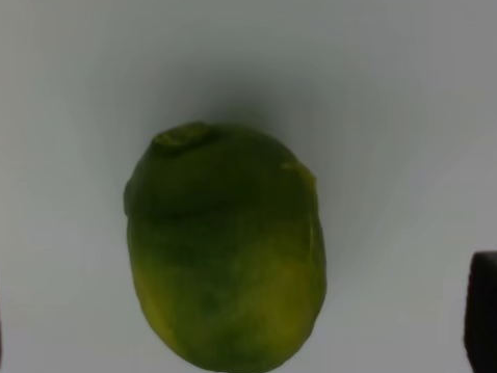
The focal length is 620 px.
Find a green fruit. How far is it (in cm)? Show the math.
Pixel: (225, 237)
Opposite edges: (130, 257), (322, 238)
Apparent size = √((322 - 130)² + (257 - 238)²) = 193 px
Real size ≈ 5.7 cm
Distance = focal length · real size / apparent size = 620 · 5.7 / 193 = 18.3 cm
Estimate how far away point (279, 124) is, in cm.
22.7
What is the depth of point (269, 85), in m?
0.23
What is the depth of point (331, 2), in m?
0.22
